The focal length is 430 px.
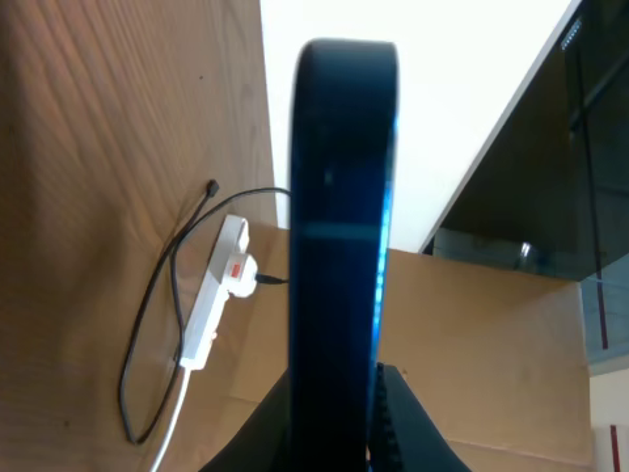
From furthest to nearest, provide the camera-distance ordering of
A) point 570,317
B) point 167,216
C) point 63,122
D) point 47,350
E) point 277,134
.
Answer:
point 570,317 → point 277,134 → point 167,216 → point 47,350 → point 63,122

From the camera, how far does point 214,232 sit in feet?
1.83

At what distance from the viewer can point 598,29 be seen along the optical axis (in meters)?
2.05

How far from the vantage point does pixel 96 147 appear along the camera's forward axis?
27.5 cm

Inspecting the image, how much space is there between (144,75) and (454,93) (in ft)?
1.44

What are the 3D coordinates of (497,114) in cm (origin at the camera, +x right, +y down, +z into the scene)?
(27.6, -18.2, 62.0)

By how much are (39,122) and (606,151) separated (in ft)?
8.27

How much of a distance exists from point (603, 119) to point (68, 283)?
251.9 centimetres

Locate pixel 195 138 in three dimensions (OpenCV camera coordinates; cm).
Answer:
(-11.6, -9.6, 43.1)

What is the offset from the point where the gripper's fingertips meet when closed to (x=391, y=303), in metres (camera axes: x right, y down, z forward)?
(0.175, 0.125, 0.897)

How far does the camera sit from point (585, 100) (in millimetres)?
2162

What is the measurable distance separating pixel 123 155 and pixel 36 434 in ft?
0.63

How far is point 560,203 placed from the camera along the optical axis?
2102 millimetres

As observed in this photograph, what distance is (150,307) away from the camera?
1.363 feet

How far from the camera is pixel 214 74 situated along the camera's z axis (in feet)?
1.44

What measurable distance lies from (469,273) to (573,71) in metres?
1.89

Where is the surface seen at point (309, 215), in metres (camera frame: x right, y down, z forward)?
(0.000, -0.002, 0.050)

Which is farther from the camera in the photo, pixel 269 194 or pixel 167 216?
pixel 269 194

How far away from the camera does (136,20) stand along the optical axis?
28.5 centimetres

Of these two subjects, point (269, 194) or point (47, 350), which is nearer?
point (47, 350)

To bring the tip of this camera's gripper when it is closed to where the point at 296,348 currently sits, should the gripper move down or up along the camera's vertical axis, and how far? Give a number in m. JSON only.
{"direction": "up", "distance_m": 0.019}

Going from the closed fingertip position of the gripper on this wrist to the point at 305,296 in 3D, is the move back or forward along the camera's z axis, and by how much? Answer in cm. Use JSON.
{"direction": "back", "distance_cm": 4.1}

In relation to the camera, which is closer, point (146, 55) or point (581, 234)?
point (146, 55)

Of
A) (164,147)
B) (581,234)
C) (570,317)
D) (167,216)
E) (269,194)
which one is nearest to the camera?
(164,147)

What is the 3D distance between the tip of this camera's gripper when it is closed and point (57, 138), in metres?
0.22

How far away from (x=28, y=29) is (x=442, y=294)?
937 millimetres

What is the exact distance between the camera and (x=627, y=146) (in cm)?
199.3
